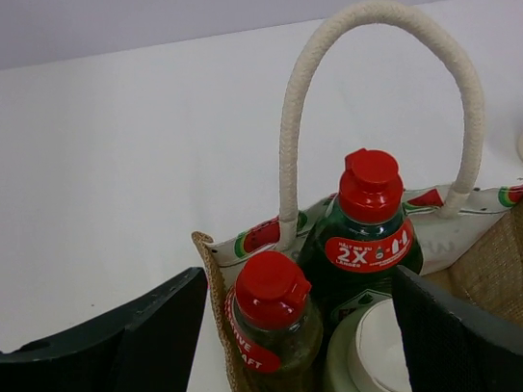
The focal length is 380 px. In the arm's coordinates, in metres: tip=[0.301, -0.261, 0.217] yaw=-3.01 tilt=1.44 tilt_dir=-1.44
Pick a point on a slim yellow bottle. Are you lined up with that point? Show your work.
Slim yellow bottle: at (268, 328)
Where the gripper would land if lowered vertically: (295, 276)
Offset right in the picture: about -0.011 m
Offset up in the picture: about -0.016 m
Picture right, in the arm's axes = (cos(yaw), sin(yaw)) = (cos(-3.01), sin(-3.01)) = (-0.991, -0.131)
Picture up, in the arm's axes = (-sin(yaw), cos(yaw)) = (0.131, -0.991)
Move = offset right * picture right + offset up * picture up = -0.011 * (-0.991, -0.131) + (-0.016) * (0.131, -0.991) = (0.009, 0.017) m
Target = tip + move = (0.301, -0.261) + (0.009, 0.017) = (0.310, -0.244) m
Length of the move = sqrt(0.009^2 + 0.017^2) = 0.019 m
Lined up (within 0.02 m)? 0.019 < 0.02, so yes
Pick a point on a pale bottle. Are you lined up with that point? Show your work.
Pale bottle: at (371, 381)
Where the gripper would land if lowered vertically: (295, 276)
Offset right in the picture: about 0.035 m
Offset up in the picture: about -0.031 m
Picture right, in the arm's axes = (cos(yaw), sin(yaw)) = (cos(-3.01), sin(-3.01)) = (-0.991, -0.131)
Picture up, in the arm's axes = (-sin(yaw), cos(yaw)) = (0.131, -0.991)
Move = offset right * picture right + offset up * picture up = 0.035 * (-0.991, -0.131) + (-0.031) * (0.131, -0.991) = (-0.039, 0.026) m
Target = tip + move = (0.301, -0.261) + (-0.039, 0.026) = (0.262, -0.235) m
Length of the move = sqrt((-0.039)^2 + 0.026^2) = 0.047 m
Lined up (within 0.02 m)? 0.047 >= 0.02, so no
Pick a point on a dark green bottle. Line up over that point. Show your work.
Dark green bottle: at (365, 237)
Where the gripper would land if lowered vertically: (295, 276)
Offset right in the picture: about 0.034 m
Offset up in the picture: about 0.032 m
Picture right, in the arm's axes = (cos(yaw), sin(yaw)) = (cos(-3.01), sin(-3.01)) = (-0.991, -0.131)
Picture up, in the arm's axes = (-sin(yaw), cos(yaw)) = (0.131, -0.991)
Move = offset right * picture right + offset up * picture up = 0.034 * (-0.991, -0.131) + 0.032 * (0.131, -0.991) = (-0.030, -0.036) m
Target = tip + move = (0.301, -0.261) + (-0.030, -0.036) = (0.271, -0.297) m
Length of the move = sqrt((-0.030)^2 + (-0.036)^2) = 0.047 m
Lined up to begin with (within 0.02 m)? 0.047 >= 0.02, so no
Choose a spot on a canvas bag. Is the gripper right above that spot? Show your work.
Canvas bag: at (519, 256)
Where the gripper would land if lowered vertically: (295, 276)
Offset right in the picture: about 0.138 m
Offset up in the picture: about 0.046 m
Picture right, in the arm's axes = (cos(yaw), sin(yaw)) = (cos(-3.01), sin(-3.01)) = (-0.991, -0.131)
Picture up, in the arm's axes = (-sin(yaw), cos(yaw)) = (0.131, -0.991)
Move = offset right * picture right + offset up * picture up = 0.138 * (-0.991, -0.131) + 0.046 * (0.131, -0.991) = (-0.131, -0.064) m
Target = tip + move = (0.301, -0.261) + (-0.131, -0.064) = (0.170, -0.325) m
Length of the move = sqrt((-0.131)^2 + (-0.064)^2) = 0.146 m
Lined up (within 0.02 m)? 0.146 >= 0.02, so no
